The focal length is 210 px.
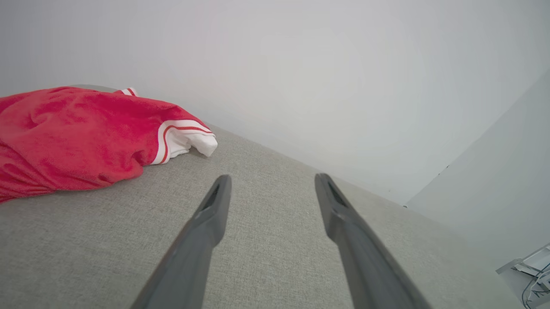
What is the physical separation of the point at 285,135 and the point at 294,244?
1.260 ft

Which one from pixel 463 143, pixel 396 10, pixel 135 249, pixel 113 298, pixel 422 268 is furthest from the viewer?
pixel 463 143

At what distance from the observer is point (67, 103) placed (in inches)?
8.10

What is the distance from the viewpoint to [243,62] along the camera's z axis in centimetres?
49.5

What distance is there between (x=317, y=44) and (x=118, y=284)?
517 mm

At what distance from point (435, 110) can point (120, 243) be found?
72.4 cm

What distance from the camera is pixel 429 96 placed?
1.801 ft

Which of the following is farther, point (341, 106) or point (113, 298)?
point (341, 106)

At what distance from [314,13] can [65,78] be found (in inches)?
24.26

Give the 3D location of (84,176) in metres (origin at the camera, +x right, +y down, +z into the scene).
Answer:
(-0.170, 0.026, 0.184)

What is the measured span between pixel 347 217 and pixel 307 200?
0.844ft

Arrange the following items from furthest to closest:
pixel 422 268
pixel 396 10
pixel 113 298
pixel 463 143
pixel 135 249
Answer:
pixel 463 143, pixel 396 10, pixel 422 268, pixel 135 249, pixel 113 298

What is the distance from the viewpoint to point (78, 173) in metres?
0.181

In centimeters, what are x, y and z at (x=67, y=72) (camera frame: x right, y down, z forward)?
(-50.6, -18.5, 49.3)

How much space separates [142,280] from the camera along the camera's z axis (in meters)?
0.170

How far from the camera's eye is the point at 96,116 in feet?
0.681

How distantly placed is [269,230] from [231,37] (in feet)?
1.354

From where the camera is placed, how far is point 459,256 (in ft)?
1.164

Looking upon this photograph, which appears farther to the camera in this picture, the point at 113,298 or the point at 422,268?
the point at 422,268

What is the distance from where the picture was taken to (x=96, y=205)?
201 mm

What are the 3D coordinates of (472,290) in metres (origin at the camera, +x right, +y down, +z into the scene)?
(0.301, 0.218, 0.299)

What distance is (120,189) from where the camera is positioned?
0.732ft

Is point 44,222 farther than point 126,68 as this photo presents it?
No
